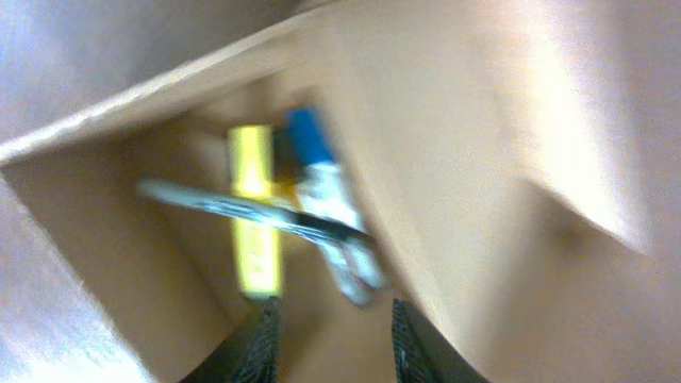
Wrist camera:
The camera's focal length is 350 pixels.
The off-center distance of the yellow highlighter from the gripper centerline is 54 mm left.
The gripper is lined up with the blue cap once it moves 24 mm left and 7 mm up.
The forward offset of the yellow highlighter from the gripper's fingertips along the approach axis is 124 mm.
